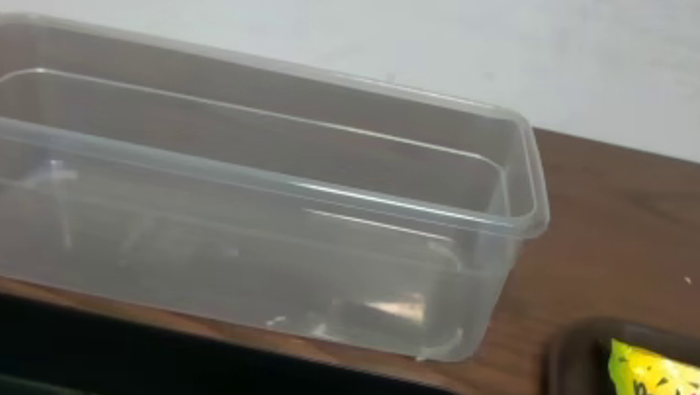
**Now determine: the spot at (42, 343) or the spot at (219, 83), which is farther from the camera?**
the spot at (219, 83)

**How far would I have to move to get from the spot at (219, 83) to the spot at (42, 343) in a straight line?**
around 7.3 inches

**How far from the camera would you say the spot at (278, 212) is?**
around 11.2 inches

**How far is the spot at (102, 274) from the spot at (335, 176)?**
around 5.8 inches

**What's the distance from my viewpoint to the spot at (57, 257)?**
around 13.0 inches

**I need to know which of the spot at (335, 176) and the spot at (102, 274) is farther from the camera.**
the spot at (335, 176)

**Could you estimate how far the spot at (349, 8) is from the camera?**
around 22.8 inches

